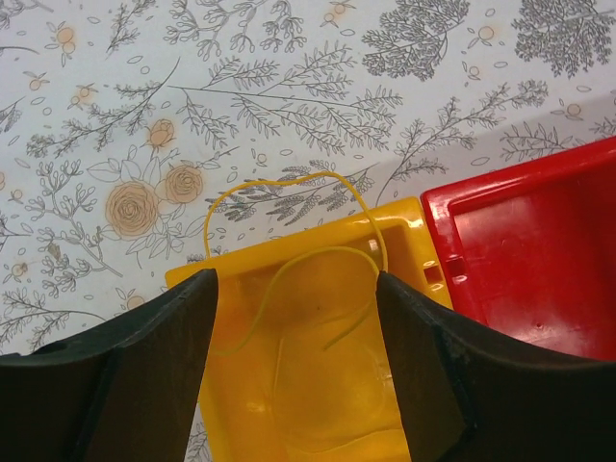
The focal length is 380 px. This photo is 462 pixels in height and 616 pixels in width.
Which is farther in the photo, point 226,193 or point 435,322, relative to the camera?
point 226,193

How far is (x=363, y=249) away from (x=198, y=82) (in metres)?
0.160

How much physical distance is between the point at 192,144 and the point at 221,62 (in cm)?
6.0

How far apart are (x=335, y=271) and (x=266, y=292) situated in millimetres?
46

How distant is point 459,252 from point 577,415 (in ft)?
0.381

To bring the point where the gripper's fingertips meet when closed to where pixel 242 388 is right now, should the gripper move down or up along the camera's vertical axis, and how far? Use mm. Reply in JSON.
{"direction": "down", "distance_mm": 65}

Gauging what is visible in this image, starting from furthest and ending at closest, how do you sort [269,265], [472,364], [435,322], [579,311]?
[579,311] > [269,265] > [435,322] > [472,364]

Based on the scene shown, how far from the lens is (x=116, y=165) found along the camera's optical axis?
263 millimetres

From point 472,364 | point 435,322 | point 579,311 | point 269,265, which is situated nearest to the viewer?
point 472,364

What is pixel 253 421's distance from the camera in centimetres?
20.3

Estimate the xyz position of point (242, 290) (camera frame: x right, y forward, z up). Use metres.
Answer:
(-0.037, 0.242, -0.036)

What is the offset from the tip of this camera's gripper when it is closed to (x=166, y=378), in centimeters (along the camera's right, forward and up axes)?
(-3.2, -5.5, -1.8)

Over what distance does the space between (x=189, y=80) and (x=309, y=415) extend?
23.7 centimetres

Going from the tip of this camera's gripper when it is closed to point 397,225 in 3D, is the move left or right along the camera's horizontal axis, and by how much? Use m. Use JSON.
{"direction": "right", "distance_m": 0.043}

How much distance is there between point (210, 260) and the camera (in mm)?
170

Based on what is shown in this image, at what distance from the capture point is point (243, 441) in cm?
18.3

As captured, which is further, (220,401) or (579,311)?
(579,311)

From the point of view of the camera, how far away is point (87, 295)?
261 mm

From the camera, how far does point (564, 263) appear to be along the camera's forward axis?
224mm

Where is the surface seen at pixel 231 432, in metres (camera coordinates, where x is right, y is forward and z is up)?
(-0.032, 0.174, -0.092)

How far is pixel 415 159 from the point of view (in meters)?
0.239

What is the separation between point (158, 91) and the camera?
262mm

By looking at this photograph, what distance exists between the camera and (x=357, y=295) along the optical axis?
238 millimetres

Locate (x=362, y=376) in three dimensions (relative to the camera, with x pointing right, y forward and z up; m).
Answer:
(0.039, 0.235, -0.089)

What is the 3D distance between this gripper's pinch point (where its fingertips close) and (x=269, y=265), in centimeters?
2.2

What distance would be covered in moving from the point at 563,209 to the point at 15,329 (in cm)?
37.4

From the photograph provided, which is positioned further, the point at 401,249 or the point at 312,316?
the point at 312,316
